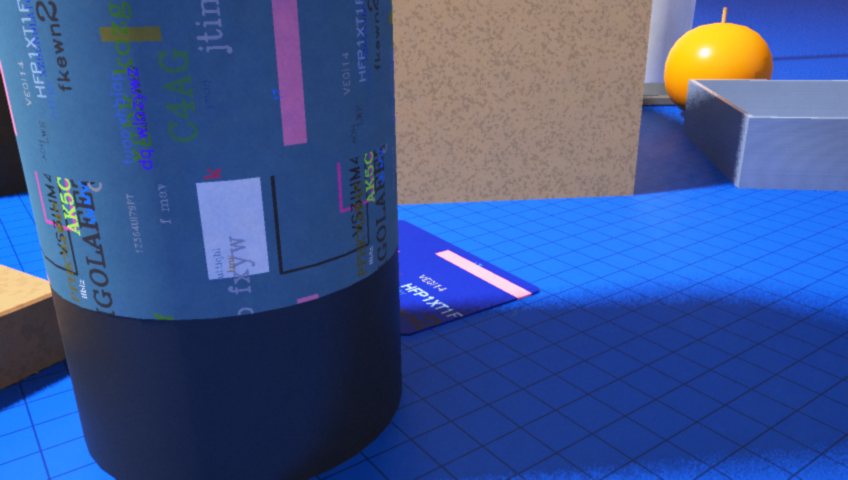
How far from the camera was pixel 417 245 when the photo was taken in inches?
10.40

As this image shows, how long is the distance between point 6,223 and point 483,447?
24.6 centimetres

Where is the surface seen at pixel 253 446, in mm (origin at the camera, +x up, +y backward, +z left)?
(-40, -135, 33)

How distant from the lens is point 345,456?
148 mm

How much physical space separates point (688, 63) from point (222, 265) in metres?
0.417

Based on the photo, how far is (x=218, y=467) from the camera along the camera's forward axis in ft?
0.445

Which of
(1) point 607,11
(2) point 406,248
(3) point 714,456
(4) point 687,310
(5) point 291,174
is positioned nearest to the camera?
(5) point 291,174

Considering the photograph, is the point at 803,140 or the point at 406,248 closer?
the point at 406,248

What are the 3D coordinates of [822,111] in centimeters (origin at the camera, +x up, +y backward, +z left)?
(8.0, -42.9, -24.7)

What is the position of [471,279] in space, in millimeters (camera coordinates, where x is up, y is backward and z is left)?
(-13, -234, -16)

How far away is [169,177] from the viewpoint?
0.376ft

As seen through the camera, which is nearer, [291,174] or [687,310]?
[291,174]

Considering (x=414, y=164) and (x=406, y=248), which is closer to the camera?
(x=406, y=248)

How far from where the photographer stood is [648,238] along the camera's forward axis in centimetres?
27.0

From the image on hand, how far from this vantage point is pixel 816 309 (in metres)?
0.212

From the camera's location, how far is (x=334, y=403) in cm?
14.2

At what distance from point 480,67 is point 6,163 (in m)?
0.230

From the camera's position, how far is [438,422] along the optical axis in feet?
0.528

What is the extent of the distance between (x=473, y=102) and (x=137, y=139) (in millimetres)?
205

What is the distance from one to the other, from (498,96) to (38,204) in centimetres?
20.9

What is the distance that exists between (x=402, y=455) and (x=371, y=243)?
0.047 meters

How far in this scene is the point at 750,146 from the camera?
0.324 meters

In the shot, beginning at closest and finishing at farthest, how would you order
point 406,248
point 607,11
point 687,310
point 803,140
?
point 687,310 → point 406,248 → point 607,11 → point 803,140
